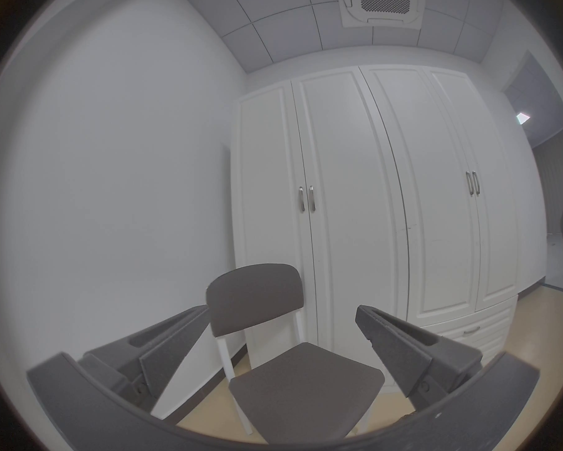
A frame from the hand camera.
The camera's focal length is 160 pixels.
i need the depth for the spot at pixel [205, 194]
A rough figure will do.
91 centimetres.

The spot at pixel [343, 339] is less than 30 centimetres from camera, true? Yes or no?
No.

Estimate, in the real 3D scene, the distance from the spot at pixel [343, 143] to the spot at pixel [205, 194]. A rough figure will do.
79 centimetres.

How far does the camera sit from the spot at pixel [219, 117]? A rough figure will do.
106 centimetres.

